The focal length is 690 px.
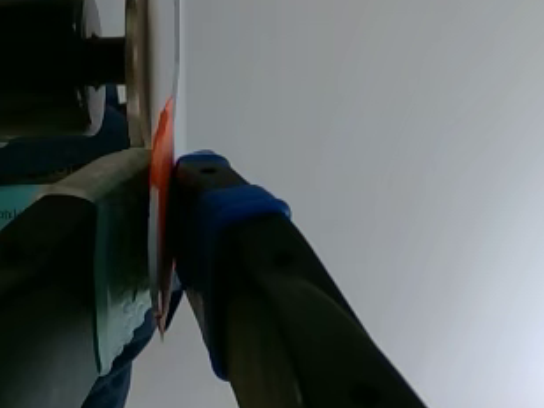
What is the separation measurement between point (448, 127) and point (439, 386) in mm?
738

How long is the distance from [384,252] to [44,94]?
3.968 ft

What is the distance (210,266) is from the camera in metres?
0.10

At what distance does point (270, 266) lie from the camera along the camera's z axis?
91 mm

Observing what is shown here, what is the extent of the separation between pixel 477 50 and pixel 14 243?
1.07 meters

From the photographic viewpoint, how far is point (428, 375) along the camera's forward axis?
1.61 metres

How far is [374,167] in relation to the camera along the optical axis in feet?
3.91

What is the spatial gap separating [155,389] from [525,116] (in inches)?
37.85

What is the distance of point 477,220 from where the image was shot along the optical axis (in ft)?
4.23

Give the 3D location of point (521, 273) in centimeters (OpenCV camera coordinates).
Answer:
(49.0, 13.5, 139.6)

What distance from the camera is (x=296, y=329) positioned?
0.08m

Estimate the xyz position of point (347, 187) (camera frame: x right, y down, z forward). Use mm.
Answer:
(130, -31, 1214)

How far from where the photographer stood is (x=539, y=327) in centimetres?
151.5

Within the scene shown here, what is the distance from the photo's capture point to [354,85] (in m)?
1.09

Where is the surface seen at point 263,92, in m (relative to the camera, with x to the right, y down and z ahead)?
(-0.015, -0.176, 1.077)

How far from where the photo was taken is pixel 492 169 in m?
1.21

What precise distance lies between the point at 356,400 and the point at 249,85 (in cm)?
102.2

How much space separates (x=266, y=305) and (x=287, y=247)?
0.047 feet
